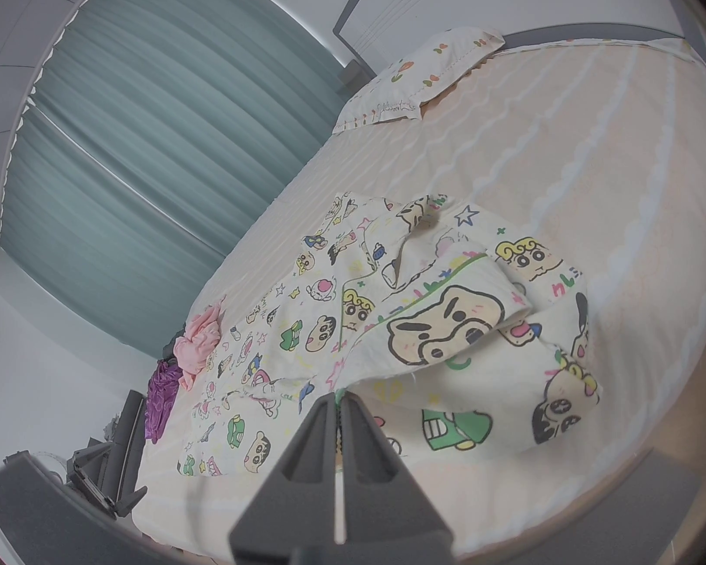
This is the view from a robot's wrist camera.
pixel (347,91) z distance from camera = 51.2 in.
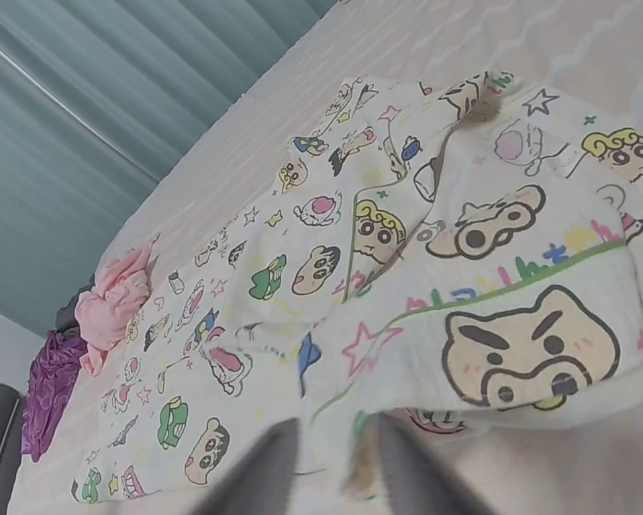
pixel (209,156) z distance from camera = 36.9 in.
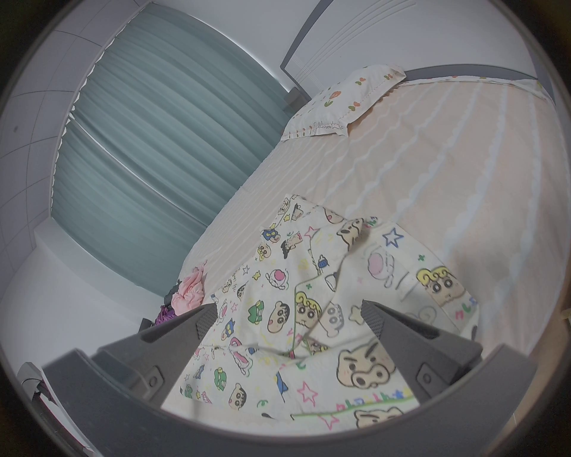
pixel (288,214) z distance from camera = 14.9 in.
